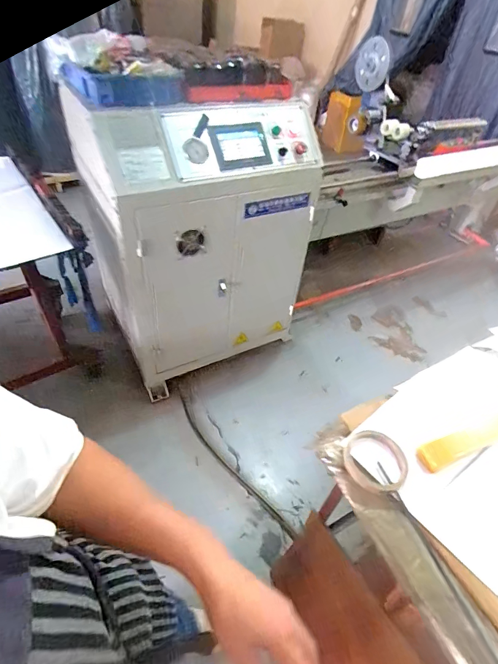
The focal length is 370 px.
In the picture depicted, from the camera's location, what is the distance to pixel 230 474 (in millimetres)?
1486

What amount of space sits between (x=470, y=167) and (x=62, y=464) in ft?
7.331

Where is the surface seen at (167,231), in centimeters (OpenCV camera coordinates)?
(-26.8, -32.8, 122.0)

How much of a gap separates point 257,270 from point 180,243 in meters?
0.350

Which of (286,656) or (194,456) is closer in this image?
(286,656)

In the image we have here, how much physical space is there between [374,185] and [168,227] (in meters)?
1.155

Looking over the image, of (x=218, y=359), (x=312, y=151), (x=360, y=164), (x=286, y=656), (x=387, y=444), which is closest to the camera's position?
(x=286, y=656)

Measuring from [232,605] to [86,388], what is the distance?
4.861ft

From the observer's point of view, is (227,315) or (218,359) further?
(218,359)

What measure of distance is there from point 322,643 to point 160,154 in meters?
1.409

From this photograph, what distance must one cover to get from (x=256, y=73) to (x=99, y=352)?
1.225 meters

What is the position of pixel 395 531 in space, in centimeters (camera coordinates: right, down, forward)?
(19.2, 26.1, 48.8)

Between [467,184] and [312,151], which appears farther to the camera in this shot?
[467,184]

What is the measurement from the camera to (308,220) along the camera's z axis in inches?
55.22

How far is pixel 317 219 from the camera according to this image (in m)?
1.889

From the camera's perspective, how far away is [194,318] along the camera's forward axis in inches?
58.82

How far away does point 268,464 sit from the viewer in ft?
5.023

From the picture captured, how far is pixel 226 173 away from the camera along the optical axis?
3.817 ft

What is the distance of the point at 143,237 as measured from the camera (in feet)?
4.044

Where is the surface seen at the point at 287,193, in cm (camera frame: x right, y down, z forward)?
(13.3, -48.3, 129.6)

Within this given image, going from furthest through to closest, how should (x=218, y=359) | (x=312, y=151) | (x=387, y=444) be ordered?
(x=218, y=359) → (x=312, y=151) → (x=387, y=444)

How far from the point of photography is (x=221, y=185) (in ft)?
3.826

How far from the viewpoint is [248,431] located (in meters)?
1.642
